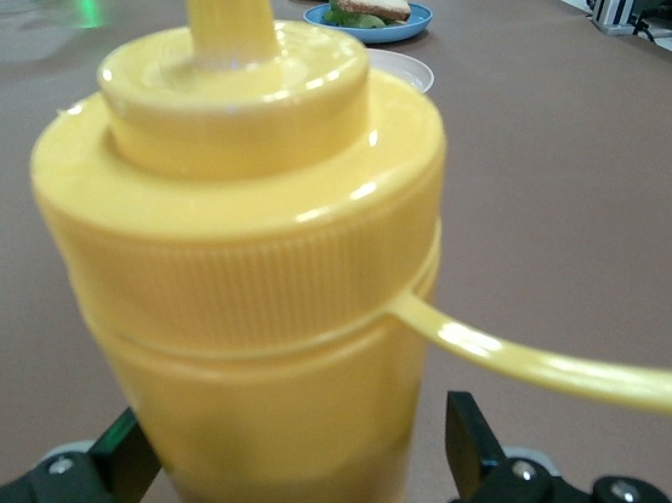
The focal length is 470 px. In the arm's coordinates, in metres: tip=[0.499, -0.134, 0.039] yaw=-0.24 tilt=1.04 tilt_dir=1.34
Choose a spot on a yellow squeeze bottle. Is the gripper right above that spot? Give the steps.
Yellow squeeze bottle: pixel (239, 198)
Going straight down, the gripper lands at: (312, 400)
Gap right in the image ≈ -0.004 m
Gap up in the image ≈ -0.027 m (measured in the arm's xy plane; from this camera angle, the point appears above the landing spot)
Image right, in the arm's axes = (cos(yaw), sin(yaw)) = (cos(-0.24), sin(-0.24)) = (0.971, -0.238)
Image up, in the arm's axes = (-sin(yaw), cos(yaw)) = (0.238, 0.971)
Move = gap right × image right + gap up × image up = -0.004 × (0.971, -0.238) + (-0.027) × (0.238, 0.971) = (-0.010, -0.025) m
New position = tip + move = (0.499, -0.134) + (-0.010, -0.025) = (0.489, -0.159) m
Distance to move = √((-0.010)² + (-0.025)²) = 0.027 m
Lined up (within 0.02 m)? 0.027 ≥ 0.02, so no
